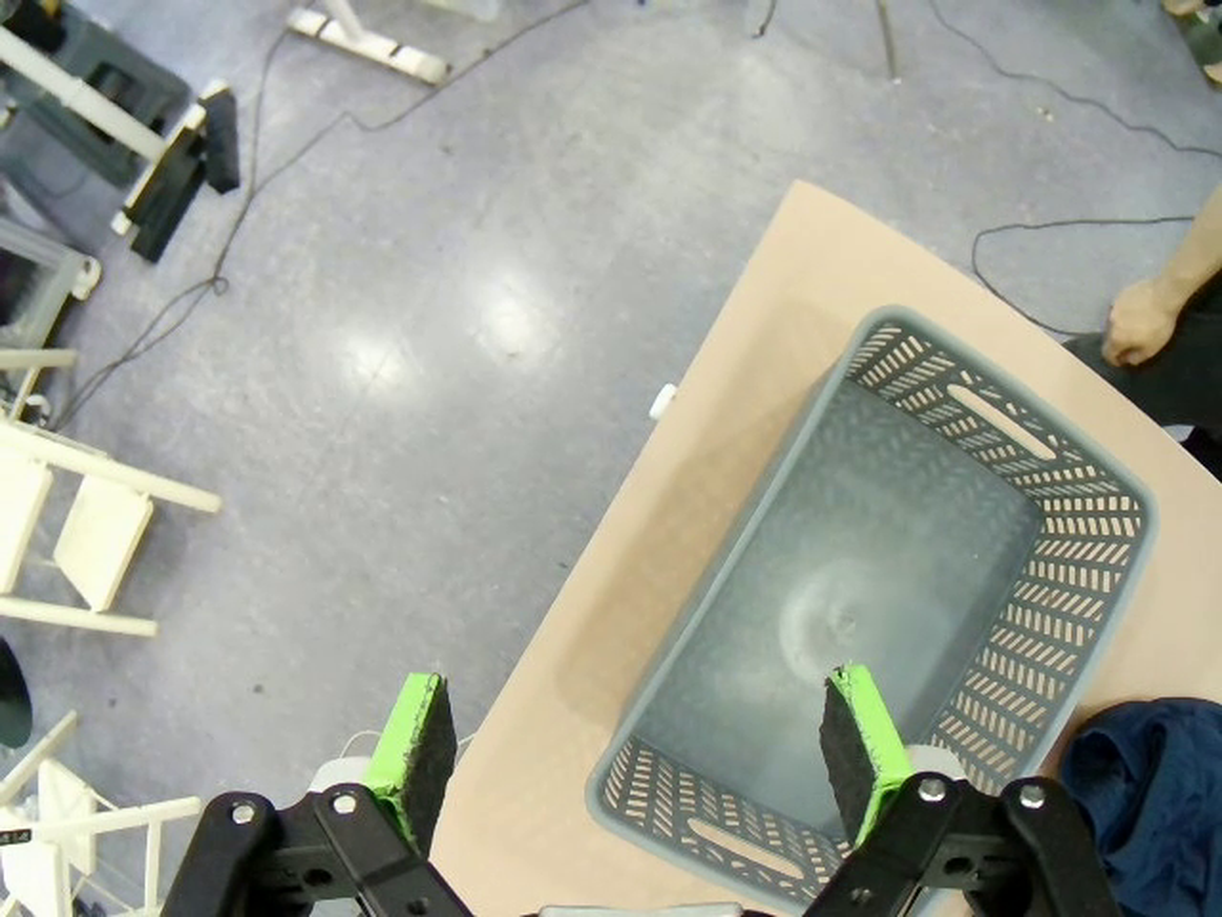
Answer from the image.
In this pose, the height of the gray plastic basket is 12.2 centimetres.
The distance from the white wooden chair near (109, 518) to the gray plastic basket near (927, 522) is 143.5 centimetres.
